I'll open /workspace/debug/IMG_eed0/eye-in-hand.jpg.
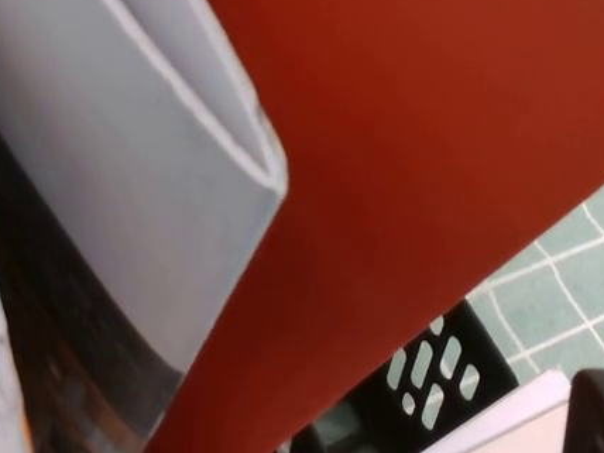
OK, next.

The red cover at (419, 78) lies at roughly eighteen centimetres from the camera.
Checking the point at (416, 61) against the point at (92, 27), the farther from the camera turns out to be the point at (416, 61).
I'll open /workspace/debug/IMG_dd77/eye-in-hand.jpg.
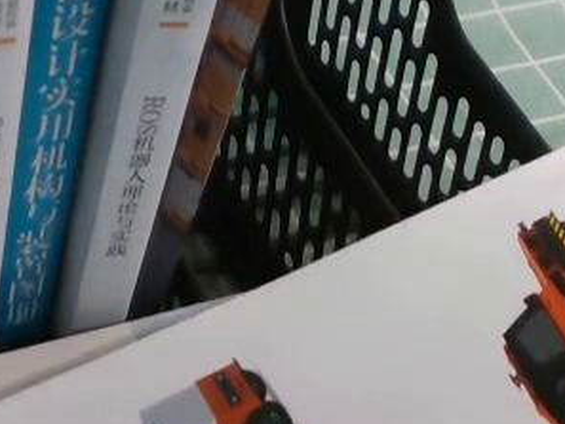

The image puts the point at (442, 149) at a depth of forty-nine centimetres.
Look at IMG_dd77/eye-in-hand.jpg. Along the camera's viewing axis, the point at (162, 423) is thirty-two centimetres out.
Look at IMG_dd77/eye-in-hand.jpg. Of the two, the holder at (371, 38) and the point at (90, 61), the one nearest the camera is the point at (90, 61).
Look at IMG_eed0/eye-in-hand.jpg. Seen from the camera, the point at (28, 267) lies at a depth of sixteen centimetres.
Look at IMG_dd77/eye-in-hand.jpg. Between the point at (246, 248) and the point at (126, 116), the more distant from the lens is the point at (246, 248).
